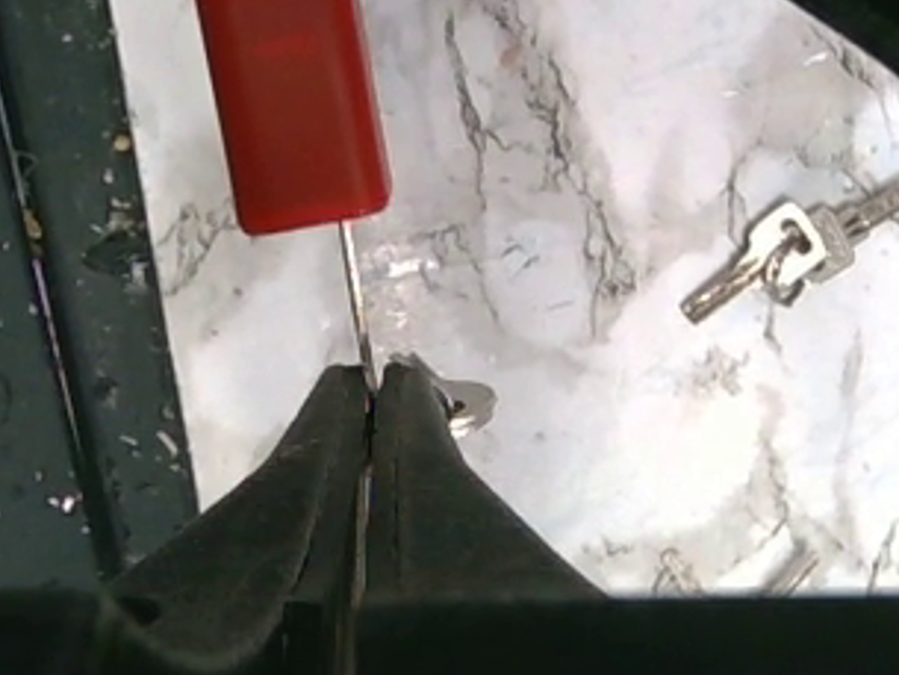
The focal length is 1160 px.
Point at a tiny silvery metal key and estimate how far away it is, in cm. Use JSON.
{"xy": [803, 246], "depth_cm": 31.0}
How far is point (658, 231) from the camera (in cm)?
30.0
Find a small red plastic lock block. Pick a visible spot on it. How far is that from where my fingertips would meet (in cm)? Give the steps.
Where the fingertips would meet: pixel (379, 392), depth ~ 14.9 cm
Small red plastic lock block: pixel (290, 72), depth ~ 13.3 cm
Ahead = object depth - fingertip depth = 13.3 - 14.9 = -1.6 cm
Right of the fingertips ~ -1.0 cm
Down from the fingertips ~ -3.9 cm
Total distance = sqrt(ahead**2 + right**2 + down**2) = sqrt((-1.6)**2 + (-1.0)**2 + (-3.9)**2) = 4.3 cm
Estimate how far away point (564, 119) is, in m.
0.286
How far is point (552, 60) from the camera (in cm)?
28.1
